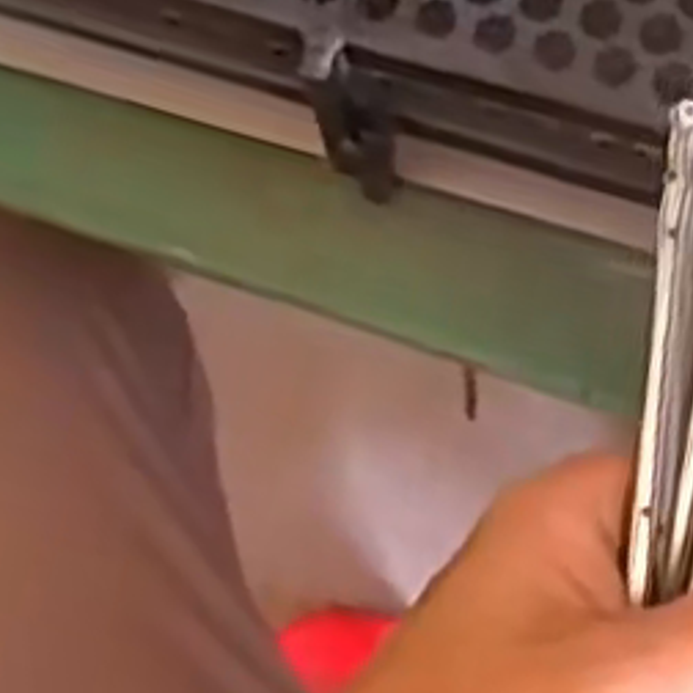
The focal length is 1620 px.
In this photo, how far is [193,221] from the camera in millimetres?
393

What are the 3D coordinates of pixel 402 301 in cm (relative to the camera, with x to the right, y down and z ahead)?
(1.4, -1.1, 39.2)

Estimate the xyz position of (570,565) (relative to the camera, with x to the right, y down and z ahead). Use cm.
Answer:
(3.7, 3.6, 26.3)

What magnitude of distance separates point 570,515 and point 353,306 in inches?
5.34

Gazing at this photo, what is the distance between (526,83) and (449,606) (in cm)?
10.4

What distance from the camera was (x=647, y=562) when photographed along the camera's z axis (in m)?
0.27

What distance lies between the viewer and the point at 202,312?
0.90 metres

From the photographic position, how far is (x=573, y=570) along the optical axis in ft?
0.86

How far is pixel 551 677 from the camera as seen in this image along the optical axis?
24.0cm

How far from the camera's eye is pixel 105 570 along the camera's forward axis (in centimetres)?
45.6

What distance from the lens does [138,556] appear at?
0.46m

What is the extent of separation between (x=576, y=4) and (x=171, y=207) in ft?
0.42

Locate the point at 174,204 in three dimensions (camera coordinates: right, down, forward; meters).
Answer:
(-0.041, -0.034, 0.394)

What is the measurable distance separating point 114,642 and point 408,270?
13.6 centimetres

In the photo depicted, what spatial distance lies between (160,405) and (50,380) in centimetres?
4.3

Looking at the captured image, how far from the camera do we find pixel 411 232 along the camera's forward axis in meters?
0.39

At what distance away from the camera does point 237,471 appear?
92.5 cm
